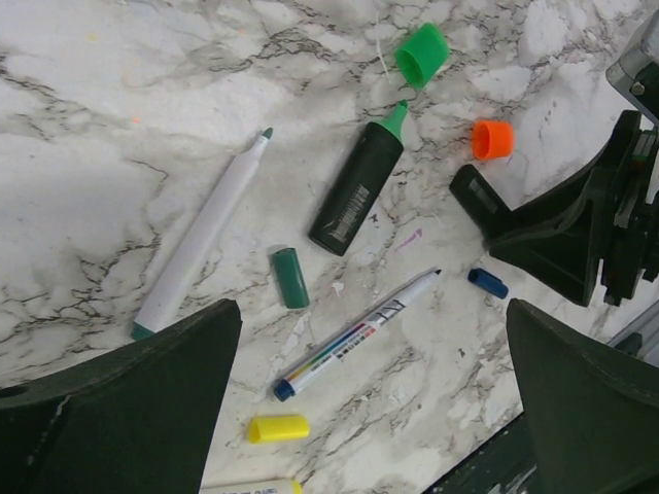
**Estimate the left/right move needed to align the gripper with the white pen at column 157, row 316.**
About 9.2 centimetres left.

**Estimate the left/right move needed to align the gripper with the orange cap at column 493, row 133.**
About 7.9 centimetres right.

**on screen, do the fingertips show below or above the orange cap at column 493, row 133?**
The fingertips appear below the orange cap at column 493, row 133 in the image.

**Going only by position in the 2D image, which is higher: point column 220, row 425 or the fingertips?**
In the 2D image, the fingertips appear higher than point column 220, row 425.

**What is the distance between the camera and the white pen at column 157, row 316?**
The depth is 18.7 centimetres.

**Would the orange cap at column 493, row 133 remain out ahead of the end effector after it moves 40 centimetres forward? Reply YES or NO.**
NO.

